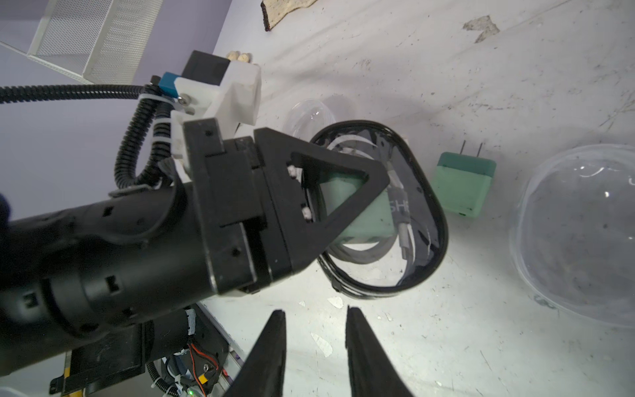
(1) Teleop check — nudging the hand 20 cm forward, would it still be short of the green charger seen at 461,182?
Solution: No.
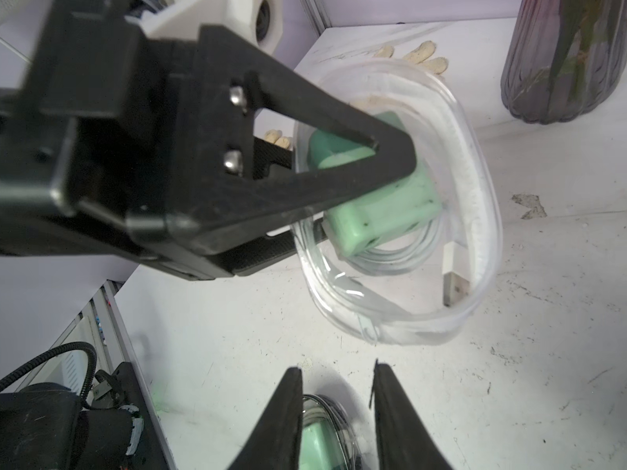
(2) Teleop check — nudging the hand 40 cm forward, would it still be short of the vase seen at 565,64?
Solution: No.
